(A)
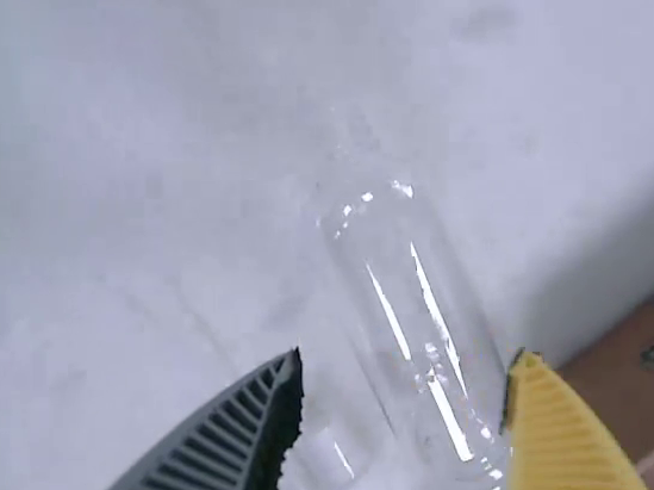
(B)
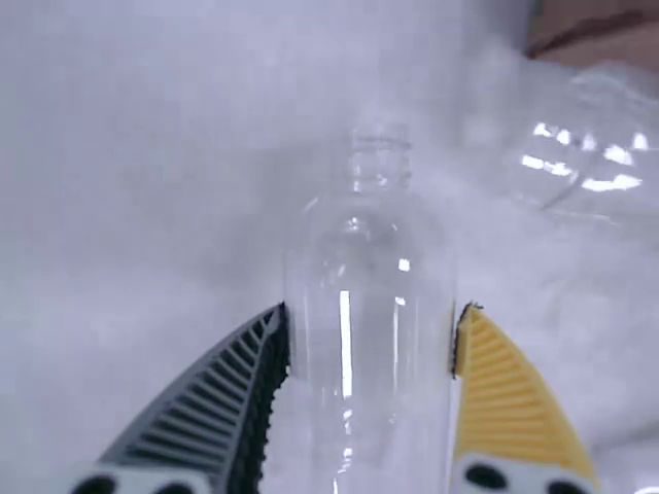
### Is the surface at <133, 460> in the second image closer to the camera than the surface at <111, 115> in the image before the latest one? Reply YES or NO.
YES

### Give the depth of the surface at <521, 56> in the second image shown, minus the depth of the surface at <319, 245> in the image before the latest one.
-5.9 centimeters

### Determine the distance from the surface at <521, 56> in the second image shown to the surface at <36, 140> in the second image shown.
around 12.6 centimeters

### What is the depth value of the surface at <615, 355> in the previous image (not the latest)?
around 18.2 centimeters

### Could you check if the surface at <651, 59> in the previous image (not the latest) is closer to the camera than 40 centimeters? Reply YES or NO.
YES

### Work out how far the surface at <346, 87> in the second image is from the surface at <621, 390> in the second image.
around 12.6 centimeters

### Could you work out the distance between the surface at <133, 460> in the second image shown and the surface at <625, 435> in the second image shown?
around 15.0 centimeters

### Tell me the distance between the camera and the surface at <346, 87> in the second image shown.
around 12.0 centimeters

